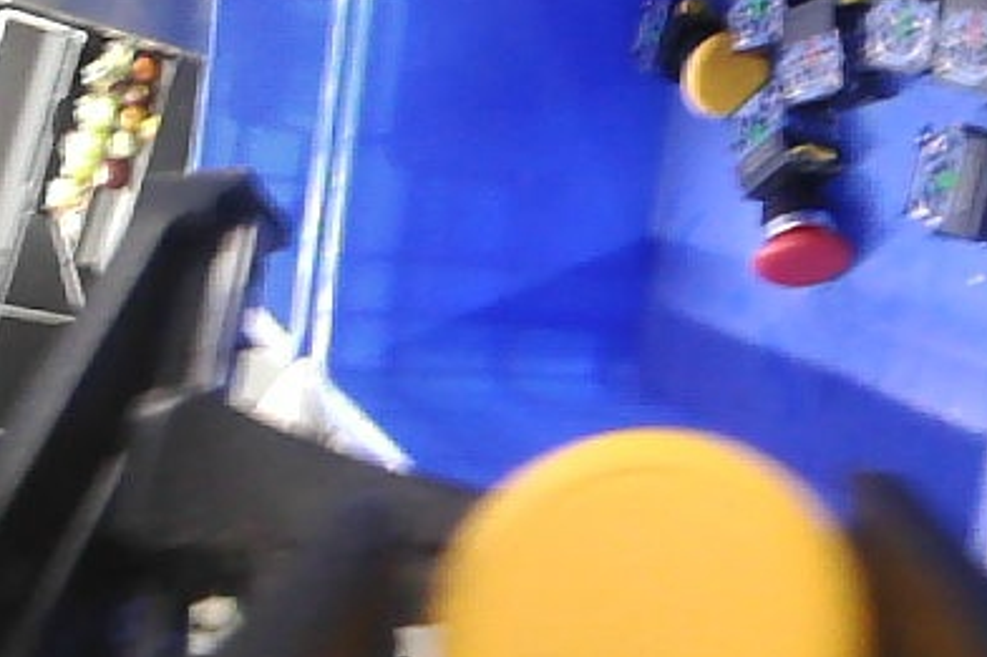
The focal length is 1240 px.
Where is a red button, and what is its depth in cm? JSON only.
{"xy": [809, 255], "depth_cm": 47.1}
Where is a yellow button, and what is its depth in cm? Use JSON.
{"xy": [653, 605], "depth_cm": 9.2}
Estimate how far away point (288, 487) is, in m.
0.167
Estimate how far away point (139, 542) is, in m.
0.165
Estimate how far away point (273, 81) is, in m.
0.959
